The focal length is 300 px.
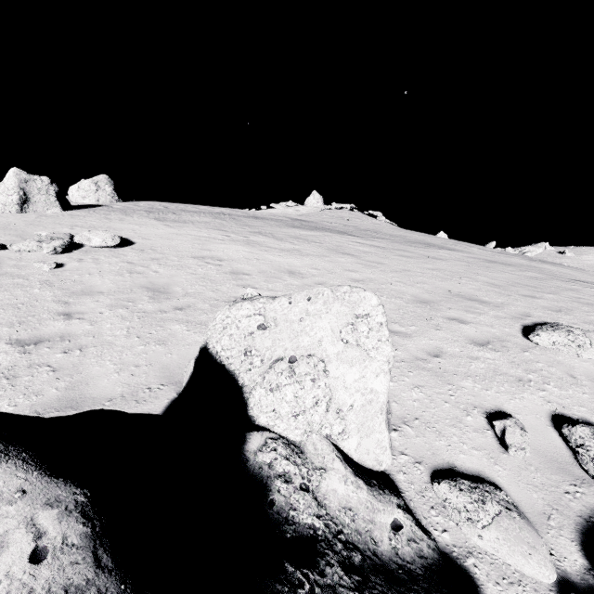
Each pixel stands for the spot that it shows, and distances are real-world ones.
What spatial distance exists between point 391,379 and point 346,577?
11.2ft

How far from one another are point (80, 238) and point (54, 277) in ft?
10.8

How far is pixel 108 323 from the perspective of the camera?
640 centimetres

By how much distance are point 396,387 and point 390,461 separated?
5.08ft

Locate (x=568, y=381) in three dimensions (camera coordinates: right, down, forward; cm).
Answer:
(508, 159, 555)

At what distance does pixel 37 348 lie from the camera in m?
5.48

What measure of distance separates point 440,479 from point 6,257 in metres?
13.2

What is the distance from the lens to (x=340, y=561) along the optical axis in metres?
2.33

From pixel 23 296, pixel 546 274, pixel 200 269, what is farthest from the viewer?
pixel 546 274

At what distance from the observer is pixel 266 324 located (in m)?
3.87

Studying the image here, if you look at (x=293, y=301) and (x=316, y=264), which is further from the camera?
(x=316, y=264)

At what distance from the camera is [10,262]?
9320 mm

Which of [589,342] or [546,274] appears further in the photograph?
[546,274]

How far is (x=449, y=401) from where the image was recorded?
489 cm

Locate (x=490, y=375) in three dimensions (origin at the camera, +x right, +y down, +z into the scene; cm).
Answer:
(364, 147, 558)

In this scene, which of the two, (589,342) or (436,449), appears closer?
(436,449)

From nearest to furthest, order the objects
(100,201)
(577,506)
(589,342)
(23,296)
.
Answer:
(577,506) → (589,342) → (23,296) → (100,201)

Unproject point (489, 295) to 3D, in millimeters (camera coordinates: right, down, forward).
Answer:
(6170, -45, 9516)

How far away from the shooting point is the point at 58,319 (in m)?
6.42

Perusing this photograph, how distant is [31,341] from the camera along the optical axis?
568 cm

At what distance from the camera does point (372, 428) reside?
362cm

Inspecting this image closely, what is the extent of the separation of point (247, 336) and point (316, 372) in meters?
1.03

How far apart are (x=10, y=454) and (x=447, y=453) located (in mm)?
4479
